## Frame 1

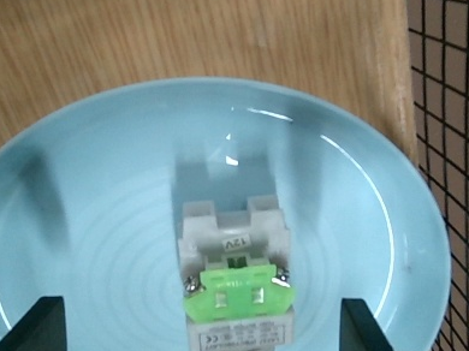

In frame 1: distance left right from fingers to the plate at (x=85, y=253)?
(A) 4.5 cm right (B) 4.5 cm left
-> (B)
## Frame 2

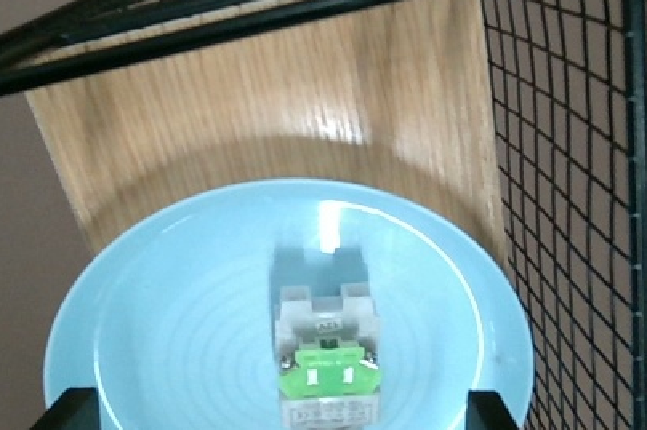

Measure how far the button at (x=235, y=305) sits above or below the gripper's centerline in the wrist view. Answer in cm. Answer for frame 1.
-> 1.1 cm up
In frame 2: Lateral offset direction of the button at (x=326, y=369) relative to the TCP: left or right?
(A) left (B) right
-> (B)
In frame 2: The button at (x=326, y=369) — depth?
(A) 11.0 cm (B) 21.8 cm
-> (B)
